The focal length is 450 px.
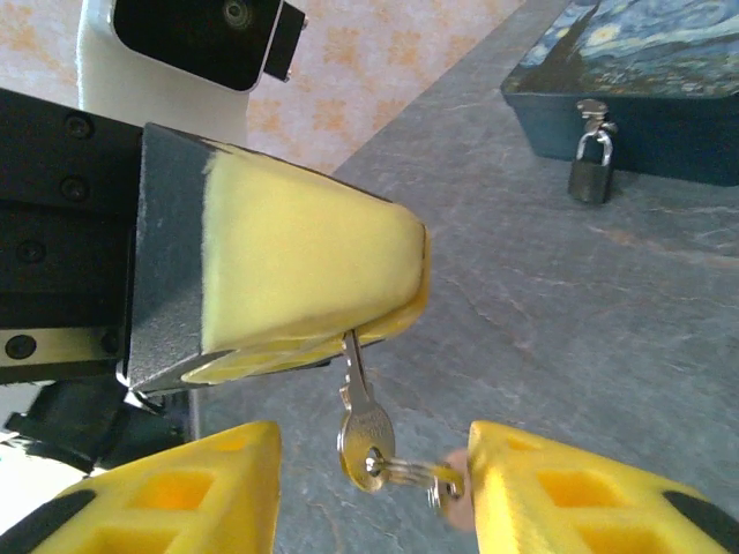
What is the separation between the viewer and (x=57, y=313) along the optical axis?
0.360 feet

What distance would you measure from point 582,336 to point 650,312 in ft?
0.135

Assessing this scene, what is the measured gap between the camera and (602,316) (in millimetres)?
285

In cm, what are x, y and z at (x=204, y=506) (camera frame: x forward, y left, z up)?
(6.1, 2.3, -3.2)

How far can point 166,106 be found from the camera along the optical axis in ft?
0.433

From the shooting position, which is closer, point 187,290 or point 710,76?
point 187,290

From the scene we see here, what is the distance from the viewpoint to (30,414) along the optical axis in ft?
1.140

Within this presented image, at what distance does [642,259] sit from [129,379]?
0.302m

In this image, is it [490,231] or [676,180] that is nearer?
[676,180]

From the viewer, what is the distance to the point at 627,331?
271 mm

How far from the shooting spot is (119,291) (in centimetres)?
11.5

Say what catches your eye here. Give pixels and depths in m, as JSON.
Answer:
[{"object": "key", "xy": [358, 404], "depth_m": 0.087}, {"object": "padlock", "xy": [591, 171], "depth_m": 0.325}, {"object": "blue tin", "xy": [647, 104], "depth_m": 0.274}]

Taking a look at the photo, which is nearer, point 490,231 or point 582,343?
point 582,343

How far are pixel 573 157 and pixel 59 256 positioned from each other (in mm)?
367

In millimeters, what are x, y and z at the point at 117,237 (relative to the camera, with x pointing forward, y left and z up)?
(114, 65, 9)

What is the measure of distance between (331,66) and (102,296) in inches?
23.17

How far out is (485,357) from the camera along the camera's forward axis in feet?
1.041

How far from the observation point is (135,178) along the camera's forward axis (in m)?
0.113
